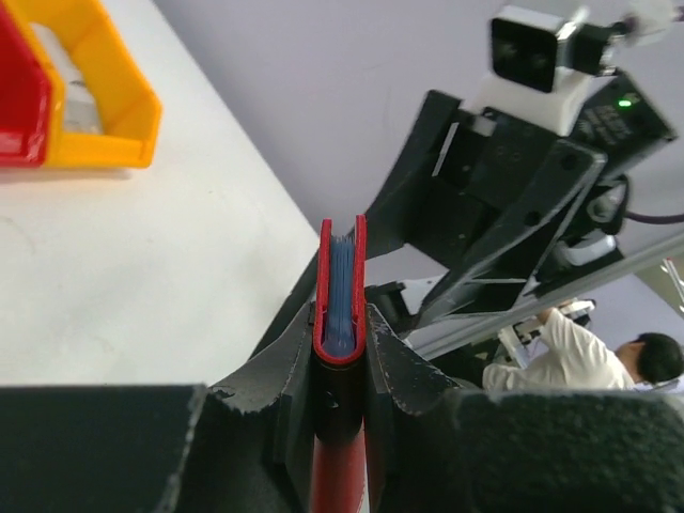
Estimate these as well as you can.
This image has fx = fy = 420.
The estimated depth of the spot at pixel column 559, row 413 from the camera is 32mm.
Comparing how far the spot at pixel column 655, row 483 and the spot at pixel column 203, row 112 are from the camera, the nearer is the spot at pixel column 655, row 483.
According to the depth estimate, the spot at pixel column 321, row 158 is 807mm from the camera.
